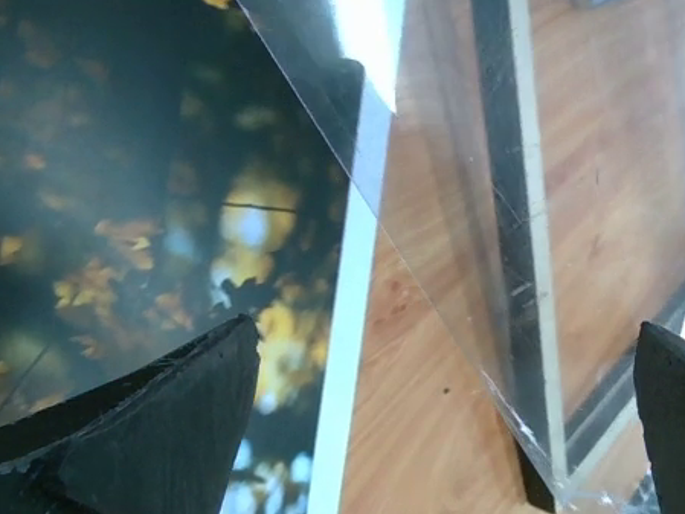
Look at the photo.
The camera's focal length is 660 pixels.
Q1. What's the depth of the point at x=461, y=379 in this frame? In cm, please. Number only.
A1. 33.4

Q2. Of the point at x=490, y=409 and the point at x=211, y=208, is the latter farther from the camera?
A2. no

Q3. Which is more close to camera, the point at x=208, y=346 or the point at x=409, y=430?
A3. point at x=208, y=346

